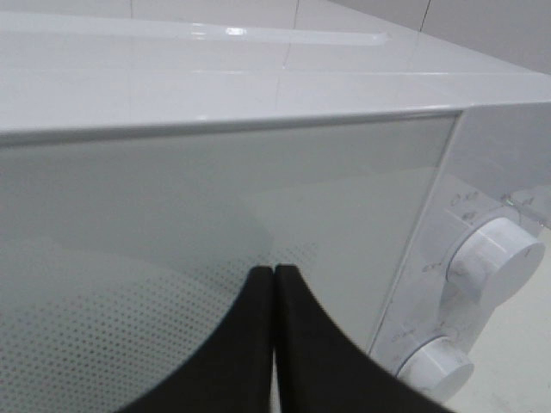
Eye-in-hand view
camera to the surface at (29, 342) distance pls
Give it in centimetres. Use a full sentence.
The surface at (29, 342) appears at a camera distance of 9.9 centimetres.

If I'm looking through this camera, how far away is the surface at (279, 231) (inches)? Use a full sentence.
Measured from the camera, the surface at (279, 231) is 4.8 inches away.

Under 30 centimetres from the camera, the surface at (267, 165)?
Yes.

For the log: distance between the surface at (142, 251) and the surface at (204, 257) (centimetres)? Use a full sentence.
The surface at (204, 257) lies at a distance from the surface at (142, 251) of about 1.7 centimetres.

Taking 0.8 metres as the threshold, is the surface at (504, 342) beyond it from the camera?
No.

